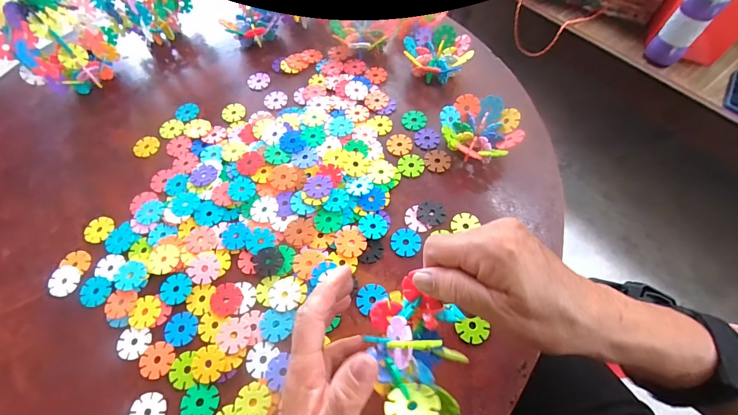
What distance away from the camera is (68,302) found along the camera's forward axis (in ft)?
1.187

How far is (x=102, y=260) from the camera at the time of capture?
1.238ft

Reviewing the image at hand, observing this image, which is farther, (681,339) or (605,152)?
(605,152)

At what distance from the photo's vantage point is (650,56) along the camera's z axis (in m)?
0.749

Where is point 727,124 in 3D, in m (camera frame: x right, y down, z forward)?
(0.706, -0.164, 0.681)

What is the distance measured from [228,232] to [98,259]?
14.4cm

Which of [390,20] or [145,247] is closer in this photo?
[145,247]

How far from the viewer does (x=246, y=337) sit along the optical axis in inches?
13.06

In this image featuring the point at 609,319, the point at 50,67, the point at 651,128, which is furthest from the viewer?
the point at 651,128

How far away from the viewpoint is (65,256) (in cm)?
37.9

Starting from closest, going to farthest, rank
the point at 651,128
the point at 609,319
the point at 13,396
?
the point at 609,319
the point at 13,396
the point at 651,128

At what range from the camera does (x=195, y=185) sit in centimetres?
40.6

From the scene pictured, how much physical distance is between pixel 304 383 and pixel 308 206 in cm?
20.7

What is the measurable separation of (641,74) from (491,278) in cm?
83.5

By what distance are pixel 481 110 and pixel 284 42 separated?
0.325 metres

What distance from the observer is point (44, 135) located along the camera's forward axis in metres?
0.467

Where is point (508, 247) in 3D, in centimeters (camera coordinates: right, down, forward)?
(7.7, 2.2, 19.2)

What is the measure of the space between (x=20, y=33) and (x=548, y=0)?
40.46 inches

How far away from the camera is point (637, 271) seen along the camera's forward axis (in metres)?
0.838

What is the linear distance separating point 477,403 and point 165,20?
625 mm

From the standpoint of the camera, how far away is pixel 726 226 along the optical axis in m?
0.821

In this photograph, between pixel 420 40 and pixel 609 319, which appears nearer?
pixel 609 319

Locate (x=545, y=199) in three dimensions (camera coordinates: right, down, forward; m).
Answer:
(0.196, -0.009, 0.384)
